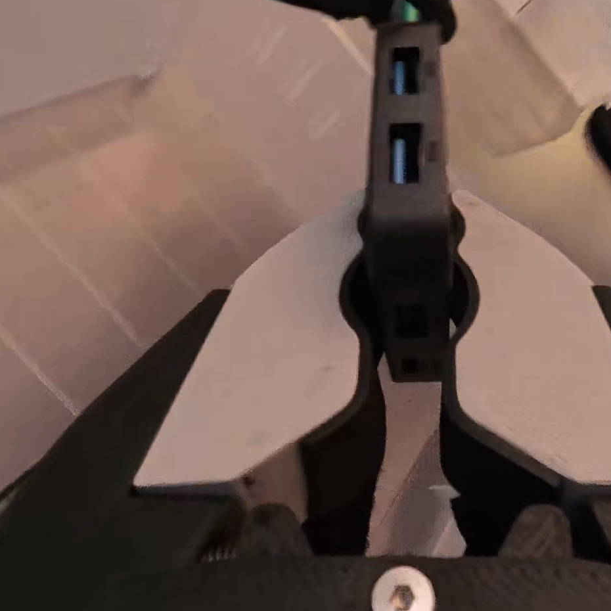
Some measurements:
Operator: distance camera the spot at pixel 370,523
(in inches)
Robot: 11.1 in
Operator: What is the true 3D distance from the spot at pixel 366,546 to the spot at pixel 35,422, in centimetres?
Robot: 15.6 cm
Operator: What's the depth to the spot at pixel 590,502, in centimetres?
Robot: 6.0 cm
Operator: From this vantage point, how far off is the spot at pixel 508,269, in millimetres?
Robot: 92 mm
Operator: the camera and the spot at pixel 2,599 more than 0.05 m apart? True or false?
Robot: true
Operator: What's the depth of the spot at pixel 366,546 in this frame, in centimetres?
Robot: 27.7 cm
